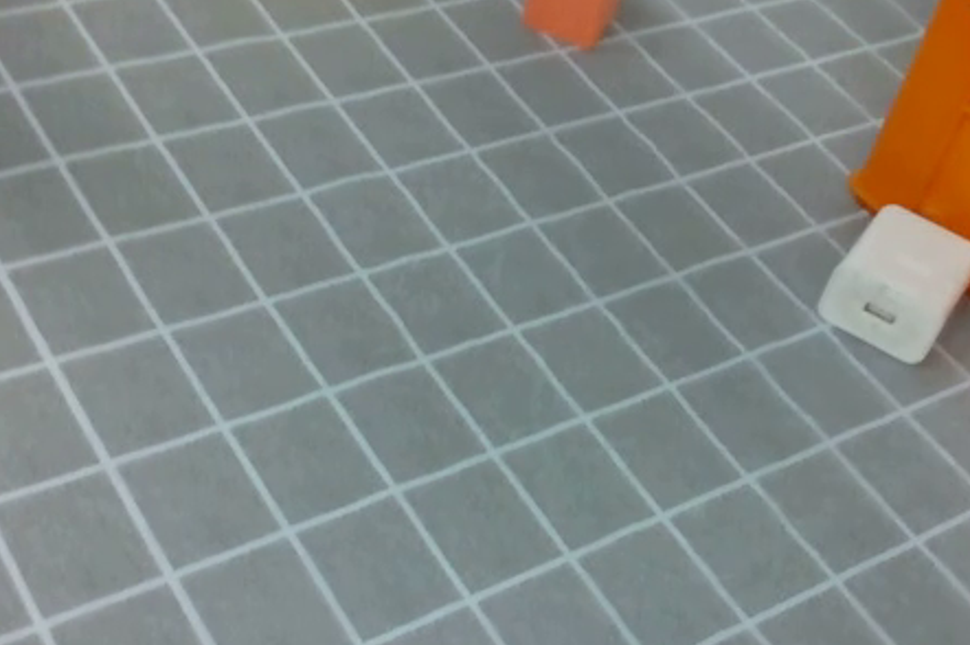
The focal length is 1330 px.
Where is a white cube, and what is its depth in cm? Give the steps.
Location: (892, 295)
Opposite edges: (865, 340), (933, 225)
Size in pixels = √((933 - 865)² + (340 - 225)²) = 134 px
Actual size ≈ 5.8 cm
Distance from the camera = focal length × actual size / size in pixels = 1330 × 5.8 / 134 = 57.6 cm
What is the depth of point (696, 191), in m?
0.583
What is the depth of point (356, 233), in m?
0.529
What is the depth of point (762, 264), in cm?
56.2
